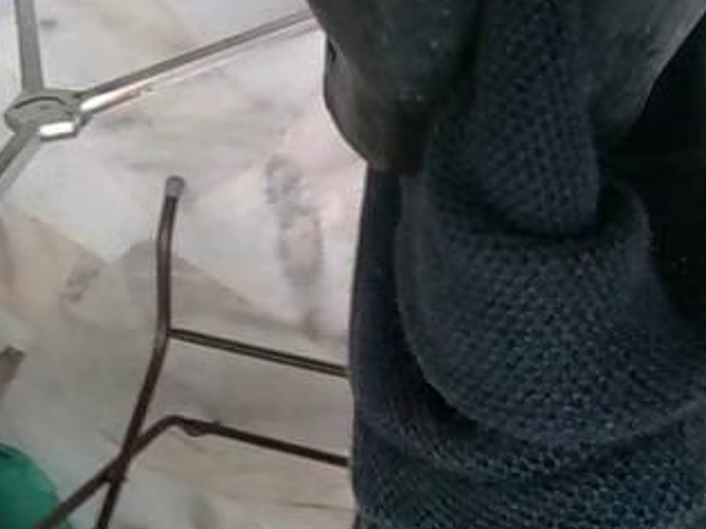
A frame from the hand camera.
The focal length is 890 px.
1. Straight-line distance, the spot at pixel 541,240 to the spot at pixel 536,498? Report lengths in inches. Digits only.
0.8
2. From this vantage point, how far off is the spot at pixel 586,267? Report lengths in inches. Digits only.
2.4
3. How much distance separates the camera from the spot at pixel 541,240? Report lengths in inches. Digits only.
2.4
4. How far back from the lens is the spot at pixel 234,146? Report lengths in inches. Digits only.
49.6
5. Give me the depth of the spot at pixel 458,45. Report lengths in inches. Digits only.
2.4
6. Do you think the spot at pixel 547,276 or the spot at pixel 175,137 is closer to the camera?
spot at pixel 547,276
7. what is distance of the spot at pixel 536,498 to the camera
Report lengths in inches. Digits only.
2.7
